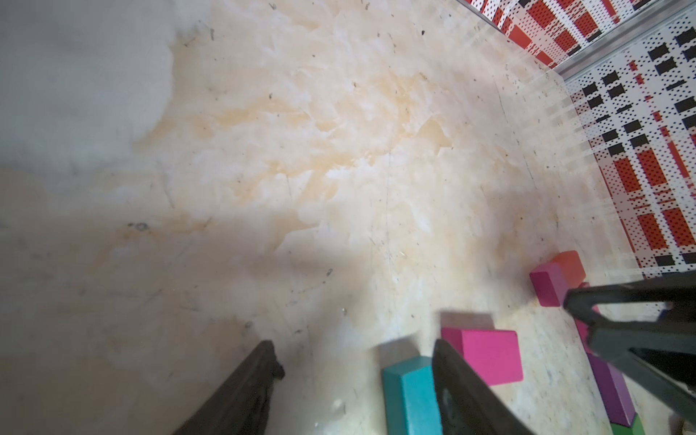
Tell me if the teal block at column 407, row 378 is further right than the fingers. yes
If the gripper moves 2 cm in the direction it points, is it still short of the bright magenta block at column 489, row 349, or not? yes
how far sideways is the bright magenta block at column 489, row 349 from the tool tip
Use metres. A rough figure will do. Roughly 0.08 m right.
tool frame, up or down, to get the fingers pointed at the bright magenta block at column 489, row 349 Go down.
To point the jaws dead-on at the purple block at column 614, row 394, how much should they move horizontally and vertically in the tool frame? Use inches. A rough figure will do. It's 10 in right and 6 in down.
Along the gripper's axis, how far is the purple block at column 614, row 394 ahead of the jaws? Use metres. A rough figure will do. Around 0.07 m to go.
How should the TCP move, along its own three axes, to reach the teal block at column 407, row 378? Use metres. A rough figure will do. Go 0.03 m right, 0.03 m down and 0.01 m forward.
